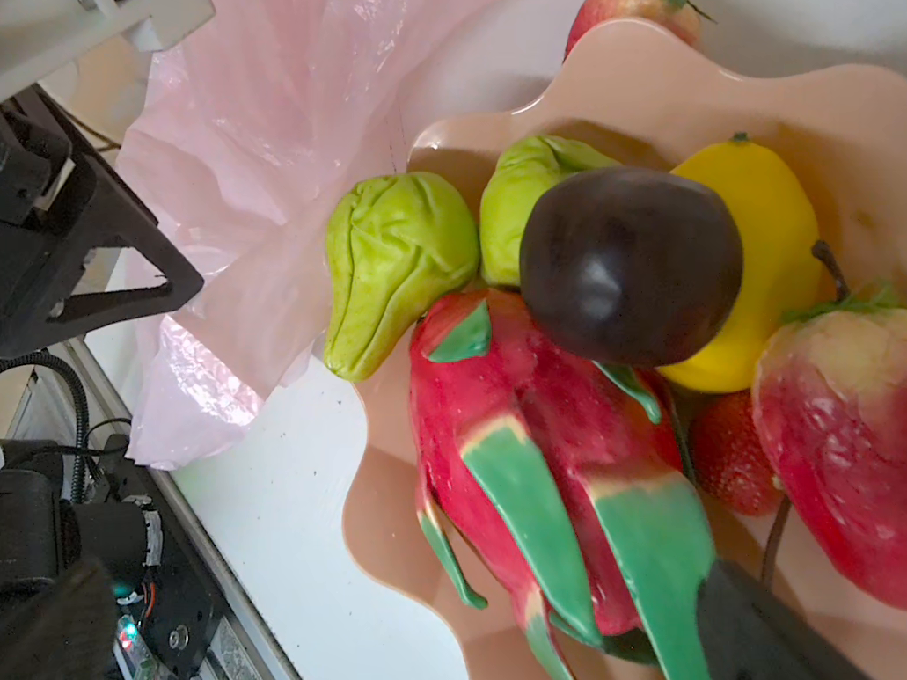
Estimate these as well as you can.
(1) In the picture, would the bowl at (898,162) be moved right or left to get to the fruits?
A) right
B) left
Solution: B
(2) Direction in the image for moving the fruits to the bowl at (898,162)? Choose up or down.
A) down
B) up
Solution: B
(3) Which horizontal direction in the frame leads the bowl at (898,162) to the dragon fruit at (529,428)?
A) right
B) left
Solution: B
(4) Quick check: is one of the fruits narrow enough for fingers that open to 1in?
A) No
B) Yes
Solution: A
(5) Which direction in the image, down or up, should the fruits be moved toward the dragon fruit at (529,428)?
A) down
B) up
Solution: A
